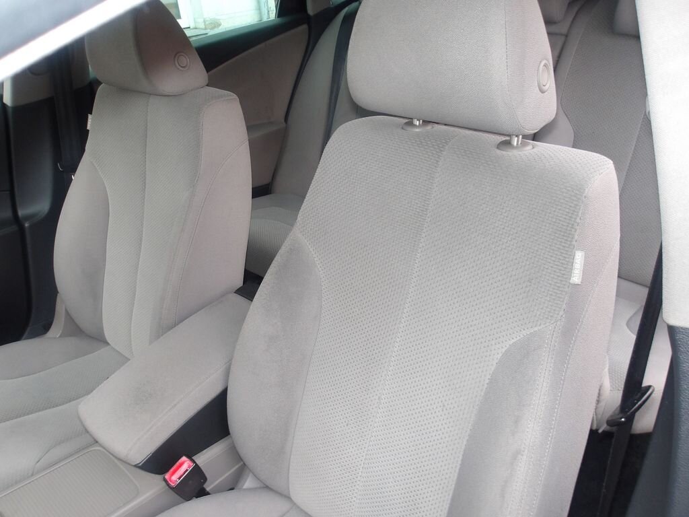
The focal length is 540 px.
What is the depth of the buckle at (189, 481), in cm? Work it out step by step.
Opposite edges: (176, 462), (208, 494)
Actual span ≈ 7.6 cm
Apparent span = sqrt((208 - 176)^2 + (494 - 462)^2) = 45 px
Depth = focal length * actual span / apparent span = 540 * 7.6 / 45 = 91.2 cm
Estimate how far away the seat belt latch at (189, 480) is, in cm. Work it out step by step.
Opposite edges: (175, 462), (208, 494)
Actual span ≈ 7.6 cm
Apparent span = sqrt((208 - 175)^2 + (494 - 462)^2) = 46 px
Depth = focal length * actual span / apparent span = 540 * 7.6 / 46 = 89.2 cm
